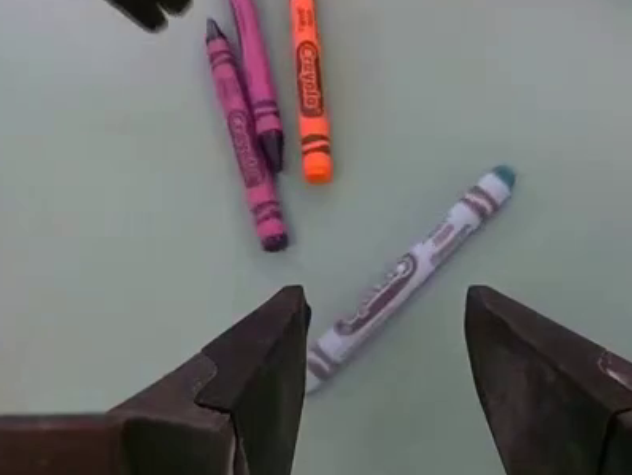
Question: is the orange crayon near (307, 73) left of the gripper? Answer yes or no.
Answer: yes

Question: Someone wants to drag the orange crayon near (307, 73) to the blue-grey paper-wrapped crayon near (410, 275). Do they drag it right or left in the picture?
Answer: right

Question: Moving the blue-grey paper-wrapped crayon near (410, 275) toward the orange crayon near (307, 73): up or down, as seen in the picture?
Answer: up

